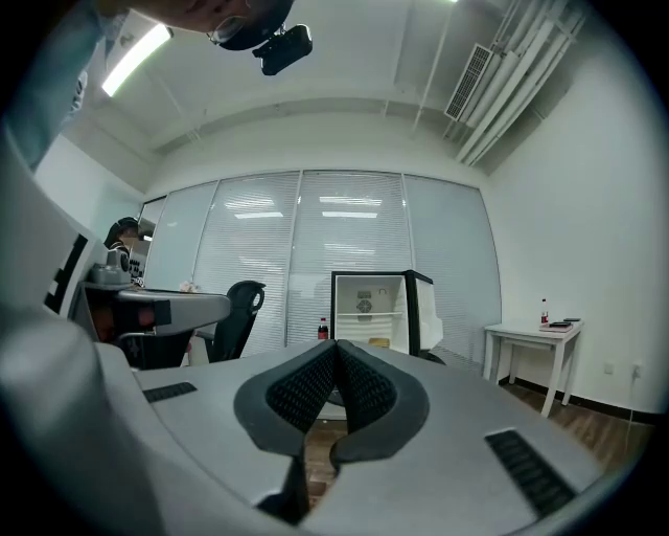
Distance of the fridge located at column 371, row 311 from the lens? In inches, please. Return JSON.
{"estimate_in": 38.1}
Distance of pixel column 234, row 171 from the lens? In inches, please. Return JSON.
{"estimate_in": 61.8}
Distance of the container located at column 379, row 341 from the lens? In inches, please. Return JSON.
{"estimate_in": 35.2}
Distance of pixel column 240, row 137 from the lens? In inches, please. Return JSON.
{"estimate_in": 66.4}
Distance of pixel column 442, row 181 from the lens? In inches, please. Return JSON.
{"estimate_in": 56.5}
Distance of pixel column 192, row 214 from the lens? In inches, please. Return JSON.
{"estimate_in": 59.5}
